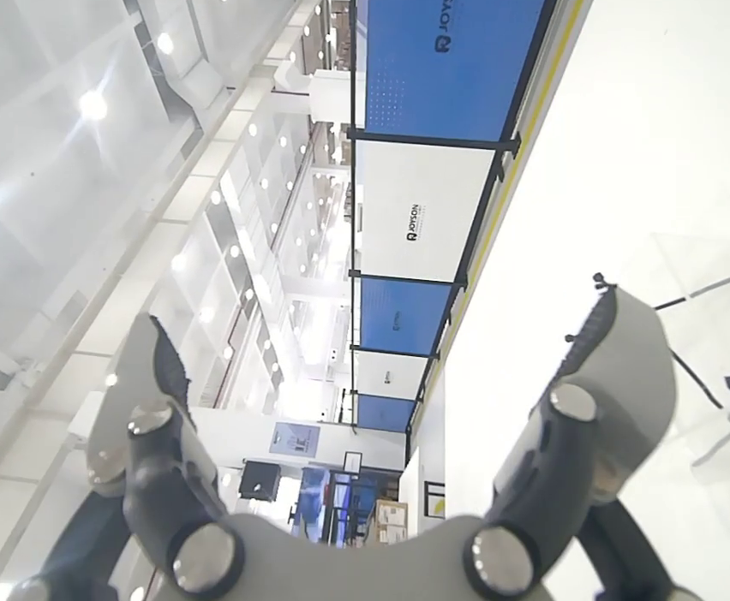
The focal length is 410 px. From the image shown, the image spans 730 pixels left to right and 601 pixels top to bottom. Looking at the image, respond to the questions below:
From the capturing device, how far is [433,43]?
2048 millimetres

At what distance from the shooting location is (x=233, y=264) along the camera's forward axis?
6.55 metres

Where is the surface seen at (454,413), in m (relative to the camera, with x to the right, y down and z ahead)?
(0.191, 0.230, 0.798)

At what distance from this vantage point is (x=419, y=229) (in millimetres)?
3076

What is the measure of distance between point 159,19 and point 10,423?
491.2 centimetres

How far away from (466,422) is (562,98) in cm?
51.4

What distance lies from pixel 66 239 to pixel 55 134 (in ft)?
3.56

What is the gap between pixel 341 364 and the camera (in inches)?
260.74

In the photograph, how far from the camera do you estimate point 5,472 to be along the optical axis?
11.702ft

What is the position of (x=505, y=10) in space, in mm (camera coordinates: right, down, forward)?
(712, -1455, 1900)

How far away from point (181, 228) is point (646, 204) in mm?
5555

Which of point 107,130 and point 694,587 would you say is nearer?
point 694,587

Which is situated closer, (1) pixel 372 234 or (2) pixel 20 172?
(1) pixel 372 234

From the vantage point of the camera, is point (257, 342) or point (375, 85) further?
point (257, 342)

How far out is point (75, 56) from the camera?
3906 millimetres

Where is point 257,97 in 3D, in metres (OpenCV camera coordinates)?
(-1.677, -3.281, 6.121)

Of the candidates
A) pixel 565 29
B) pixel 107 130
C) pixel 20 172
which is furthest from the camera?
pixel 107 130

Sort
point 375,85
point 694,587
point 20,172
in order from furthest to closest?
point 20,172, point 375,85, point 694,587

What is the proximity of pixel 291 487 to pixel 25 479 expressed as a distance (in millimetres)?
3400

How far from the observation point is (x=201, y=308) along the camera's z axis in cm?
640.5

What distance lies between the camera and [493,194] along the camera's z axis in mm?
2800

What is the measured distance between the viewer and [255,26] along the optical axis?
6.40 metres

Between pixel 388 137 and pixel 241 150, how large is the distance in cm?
414.0
